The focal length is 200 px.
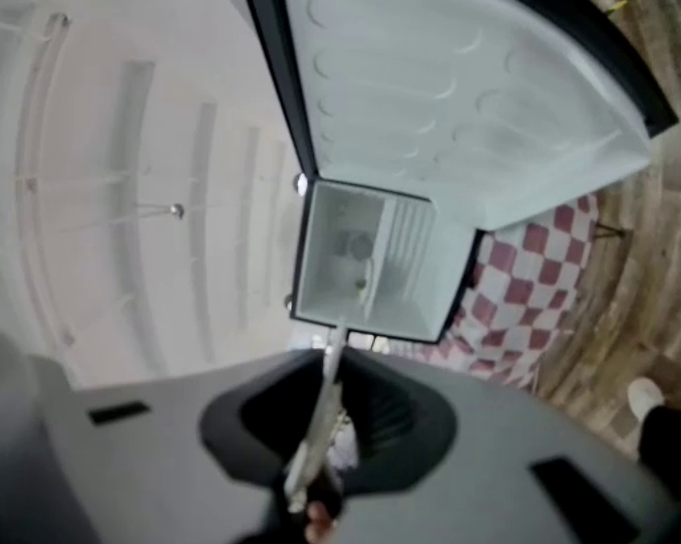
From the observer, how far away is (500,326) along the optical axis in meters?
0.428

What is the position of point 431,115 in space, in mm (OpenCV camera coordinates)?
(114, -186, 190)

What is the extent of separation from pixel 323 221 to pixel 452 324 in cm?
49.6

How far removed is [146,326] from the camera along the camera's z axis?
2.009m

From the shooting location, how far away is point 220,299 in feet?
11.280

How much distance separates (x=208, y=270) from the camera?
124.26 inches

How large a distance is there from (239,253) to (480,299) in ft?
11.693

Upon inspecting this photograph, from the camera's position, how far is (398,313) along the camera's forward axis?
0.654 metres

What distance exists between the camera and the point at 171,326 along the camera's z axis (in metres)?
2.516

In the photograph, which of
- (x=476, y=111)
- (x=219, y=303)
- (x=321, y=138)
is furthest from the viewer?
(x=219, y=303)

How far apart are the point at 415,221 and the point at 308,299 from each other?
0.439m

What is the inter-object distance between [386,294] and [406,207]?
12.78 inches

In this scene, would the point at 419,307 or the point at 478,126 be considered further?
the point at 419,307

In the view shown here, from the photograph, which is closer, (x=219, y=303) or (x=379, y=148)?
(x=379, y=148)

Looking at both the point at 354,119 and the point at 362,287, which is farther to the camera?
the point at 362,287

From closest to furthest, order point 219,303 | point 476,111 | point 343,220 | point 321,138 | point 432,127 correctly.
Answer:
point 476,111
point 432,127
point 321,138
point 343,220
point 219,303

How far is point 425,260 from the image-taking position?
680 mm

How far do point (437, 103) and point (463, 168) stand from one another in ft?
0.457

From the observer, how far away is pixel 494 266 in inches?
16.58

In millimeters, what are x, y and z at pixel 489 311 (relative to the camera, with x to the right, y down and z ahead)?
(354, 100, 419)

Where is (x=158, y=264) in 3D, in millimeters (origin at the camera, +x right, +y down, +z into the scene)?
(-2446, -56, 2097)

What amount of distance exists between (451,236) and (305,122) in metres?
0.502

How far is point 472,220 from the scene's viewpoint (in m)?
0.360
